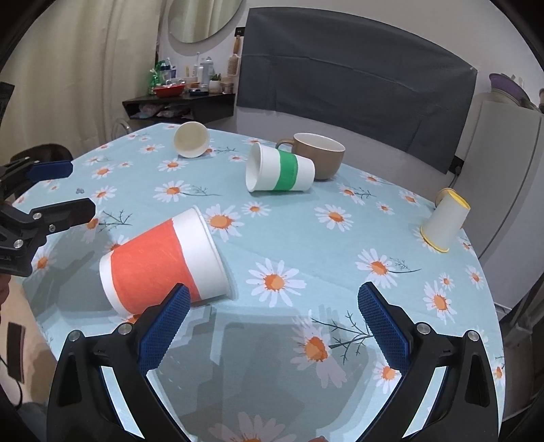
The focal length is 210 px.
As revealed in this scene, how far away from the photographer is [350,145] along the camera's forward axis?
0.89 m

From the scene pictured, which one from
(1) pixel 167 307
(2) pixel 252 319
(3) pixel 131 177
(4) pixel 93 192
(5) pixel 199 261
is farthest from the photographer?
(3) pixel 131 177

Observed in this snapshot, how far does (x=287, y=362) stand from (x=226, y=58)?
1.26m

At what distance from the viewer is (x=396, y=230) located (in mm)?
294

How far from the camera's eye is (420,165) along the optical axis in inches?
30.85

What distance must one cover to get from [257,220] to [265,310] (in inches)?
4.81

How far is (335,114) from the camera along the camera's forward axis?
2.740 feet

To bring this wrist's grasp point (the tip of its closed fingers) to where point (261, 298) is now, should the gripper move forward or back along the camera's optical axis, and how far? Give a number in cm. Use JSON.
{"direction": "forward", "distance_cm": 5.0}

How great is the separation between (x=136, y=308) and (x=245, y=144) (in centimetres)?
44.4

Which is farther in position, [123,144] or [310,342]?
[123,144]

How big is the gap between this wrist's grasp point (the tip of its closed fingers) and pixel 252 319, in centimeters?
5.5

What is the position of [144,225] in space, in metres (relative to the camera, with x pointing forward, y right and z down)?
(0.224, -0.155, -0.001)

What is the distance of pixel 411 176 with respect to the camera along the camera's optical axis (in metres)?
0.83

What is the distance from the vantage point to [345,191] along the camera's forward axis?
0.36 meters

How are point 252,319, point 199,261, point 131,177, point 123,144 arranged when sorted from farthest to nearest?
point 123,144 → point 131,177 → point 252,319 → point 199,261

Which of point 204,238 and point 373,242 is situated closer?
point 204,238

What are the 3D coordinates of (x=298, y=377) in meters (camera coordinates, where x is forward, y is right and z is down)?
(0.126, 0.021, 0.114)

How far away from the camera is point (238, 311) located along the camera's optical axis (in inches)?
6.53

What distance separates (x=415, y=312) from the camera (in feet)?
0.58

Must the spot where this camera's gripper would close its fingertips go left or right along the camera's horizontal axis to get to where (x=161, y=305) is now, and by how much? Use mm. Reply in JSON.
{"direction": "left", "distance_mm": 52}

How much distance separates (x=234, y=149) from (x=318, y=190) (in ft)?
0.71

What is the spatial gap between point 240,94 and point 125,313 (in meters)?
1.14

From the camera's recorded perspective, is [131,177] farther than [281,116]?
No

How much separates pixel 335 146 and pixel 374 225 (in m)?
0.18

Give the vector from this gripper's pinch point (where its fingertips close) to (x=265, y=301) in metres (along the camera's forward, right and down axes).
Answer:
(0.048, -0.006, 0.030)

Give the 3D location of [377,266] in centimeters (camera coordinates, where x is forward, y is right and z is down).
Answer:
(22.8, 12.9, 4.9)

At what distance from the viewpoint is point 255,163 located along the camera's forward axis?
0.32 meters
